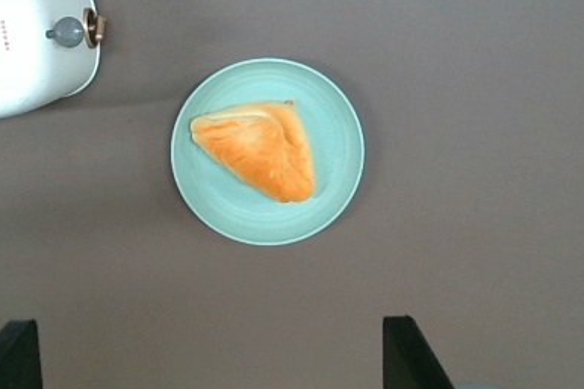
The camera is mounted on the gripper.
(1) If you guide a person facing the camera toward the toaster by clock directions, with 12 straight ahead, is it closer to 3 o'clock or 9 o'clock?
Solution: 3 o'clock
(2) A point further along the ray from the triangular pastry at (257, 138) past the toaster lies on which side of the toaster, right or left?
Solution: left
